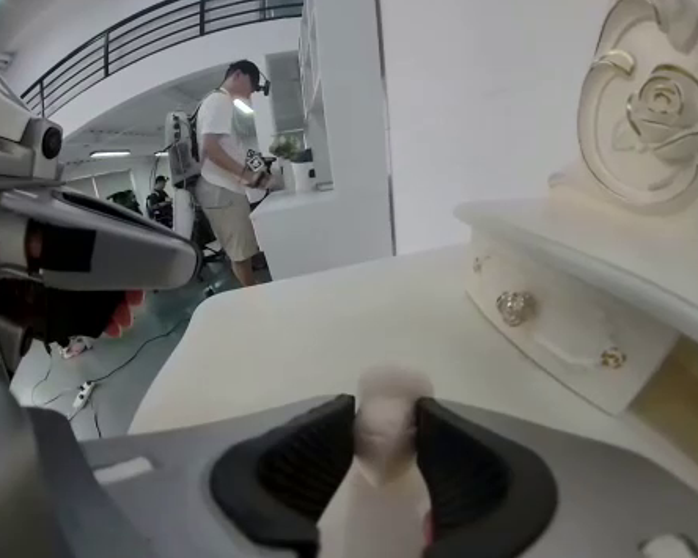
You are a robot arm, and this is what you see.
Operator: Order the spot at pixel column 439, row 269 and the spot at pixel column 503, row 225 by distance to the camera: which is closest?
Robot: the spot at pixel column 503, row 225
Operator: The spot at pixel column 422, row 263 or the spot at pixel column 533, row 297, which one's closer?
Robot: the spot at pixel column 533, row 297
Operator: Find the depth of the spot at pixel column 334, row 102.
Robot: 826 mm
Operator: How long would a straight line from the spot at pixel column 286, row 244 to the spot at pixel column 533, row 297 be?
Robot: 1063 mm
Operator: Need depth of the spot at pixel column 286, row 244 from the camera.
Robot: 1092 mm
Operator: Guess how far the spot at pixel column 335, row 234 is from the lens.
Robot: 1093 mm
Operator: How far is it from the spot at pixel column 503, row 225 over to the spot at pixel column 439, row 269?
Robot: 143 mm
